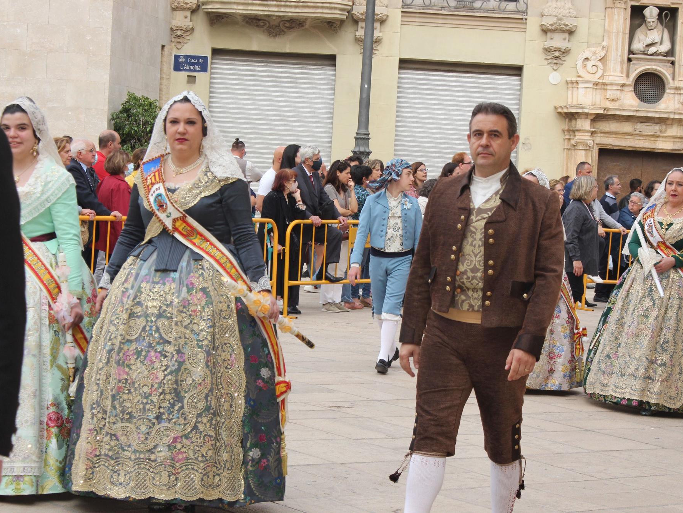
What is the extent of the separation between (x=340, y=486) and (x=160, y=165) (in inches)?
74.2

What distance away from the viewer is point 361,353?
10311 millimetres

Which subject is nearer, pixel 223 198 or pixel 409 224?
pixel 223 198

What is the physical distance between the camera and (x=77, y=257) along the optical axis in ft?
17.7

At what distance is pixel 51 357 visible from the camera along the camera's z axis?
5.27 meters

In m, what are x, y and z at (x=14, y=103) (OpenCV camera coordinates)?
(-1.67, -0.78, 5.45)

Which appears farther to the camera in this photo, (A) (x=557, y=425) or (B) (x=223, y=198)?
(A) (x=557, y=425)

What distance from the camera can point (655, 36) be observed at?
71.8ft

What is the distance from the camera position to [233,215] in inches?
201

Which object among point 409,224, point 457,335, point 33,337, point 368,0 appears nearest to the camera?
point 457,335

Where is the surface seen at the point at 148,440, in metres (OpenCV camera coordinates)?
(-0.84, 0.80, 4.62)

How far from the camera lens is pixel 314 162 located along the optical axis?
1405cm

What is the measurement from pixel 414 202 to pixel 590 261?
395 centimetres

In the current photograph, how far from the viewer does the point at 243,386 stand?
15.8ft

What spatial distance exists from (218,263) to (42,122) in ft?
4.45

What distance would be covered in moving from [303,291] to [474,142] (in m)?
11.5

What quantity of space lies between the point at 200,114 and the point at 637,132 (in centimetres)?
1822

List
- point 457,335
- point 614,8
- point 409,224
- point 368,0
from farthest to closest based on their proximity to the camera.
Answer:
point 614,8
point 368,0
point 409,224
point 457,335

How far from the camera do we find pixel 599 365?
8.36m

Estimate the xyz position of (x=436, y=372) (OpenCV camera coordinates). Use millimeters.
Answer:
(391, 474, 4342)

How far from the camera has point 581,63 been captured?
856 inches

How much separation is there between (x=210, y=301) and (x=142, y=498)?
0.91 meters
